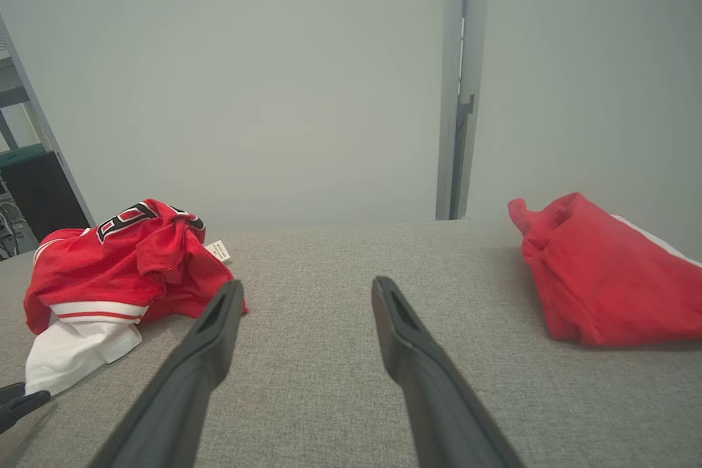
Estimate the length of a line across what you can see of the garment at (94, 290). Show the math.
Physical size ≈ 20.1 cm
Edge pixels: (29, 327), (204, 231)
Apparent size = sqrt((204 - 29)^2 + (327 - 231)^2) = 200 px
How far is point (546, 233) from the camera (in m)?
0.27
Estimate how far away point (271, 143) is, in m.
0.73
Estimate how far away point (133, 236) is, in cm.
28.3
